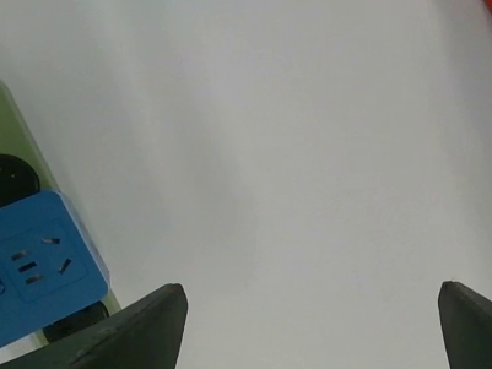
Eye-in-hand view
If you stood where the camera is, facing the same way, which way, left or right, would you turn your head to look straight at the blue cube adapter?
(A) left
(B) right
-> (A)
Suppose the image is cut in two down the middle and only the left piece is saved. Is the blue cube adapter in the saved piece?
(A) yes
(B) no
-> (A)
